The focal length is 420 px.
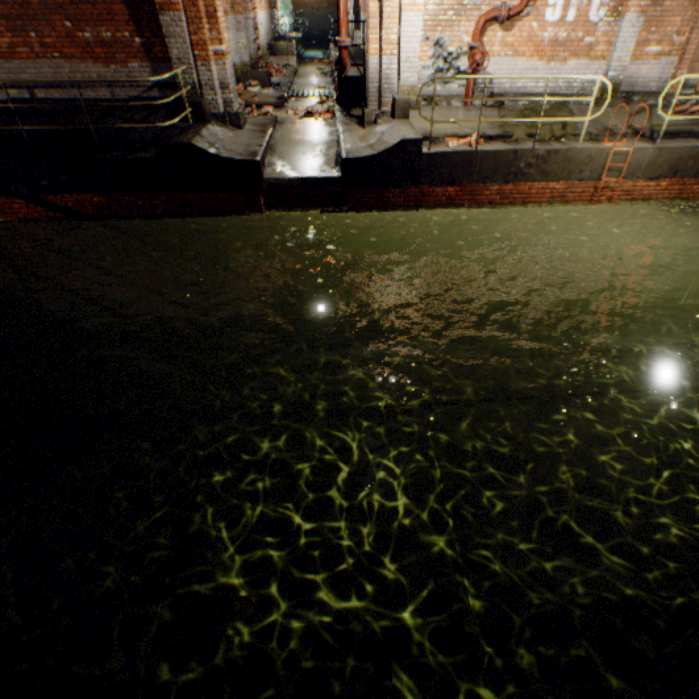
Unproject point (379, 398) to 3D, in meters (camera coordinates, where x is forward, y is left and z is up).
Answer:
(10.25, -0.76, -1.19)

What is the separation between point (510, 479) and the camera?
343 inches

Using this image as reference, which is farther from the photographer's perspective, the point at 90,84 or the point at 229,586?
the point at 90,84

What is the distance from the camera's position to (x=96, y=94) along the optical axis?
9819mm

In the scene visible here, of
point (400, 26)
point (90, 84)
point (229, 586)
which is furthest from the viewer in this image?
point (90, 84)

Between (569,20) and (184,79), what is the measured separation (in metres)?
8.72

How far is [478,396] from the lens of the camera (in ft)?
33.4

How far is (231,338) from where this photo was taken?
11.3 metres

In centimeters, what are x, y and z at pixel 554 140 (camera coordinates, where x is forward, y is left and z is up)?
(924, -465, 473)

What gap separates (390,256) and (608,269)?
584 centimetres

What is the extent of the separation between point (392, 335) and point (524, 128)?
577 cm

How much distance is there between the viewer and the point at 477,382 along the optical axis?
10508 millimetres

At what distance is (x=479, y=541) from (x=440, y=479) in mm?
1389

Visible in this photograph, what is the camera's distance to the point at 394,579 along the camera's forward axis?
24.0 ft

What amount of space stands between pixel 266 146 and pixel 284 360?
5.06m

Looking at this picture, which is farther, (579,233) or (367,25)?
(579,233)

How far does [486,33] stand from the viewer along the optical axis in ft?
30.4

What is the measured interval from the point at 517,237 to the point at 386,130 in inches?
157

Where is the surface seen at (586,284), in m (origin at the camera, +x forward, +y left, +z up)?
(10.98, -6.38, 1.73)

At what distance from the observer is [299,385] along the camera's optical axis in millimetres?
10599

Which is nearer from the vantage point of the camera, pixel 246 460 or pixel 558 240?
pixel 246 460

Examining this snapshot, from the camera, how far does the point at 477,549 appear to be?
7.47m

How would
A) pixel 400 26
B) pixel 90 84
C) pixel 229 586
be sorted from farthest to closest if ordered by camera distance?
pixel 90 84 → pixel 400 26 → pixel 229 586
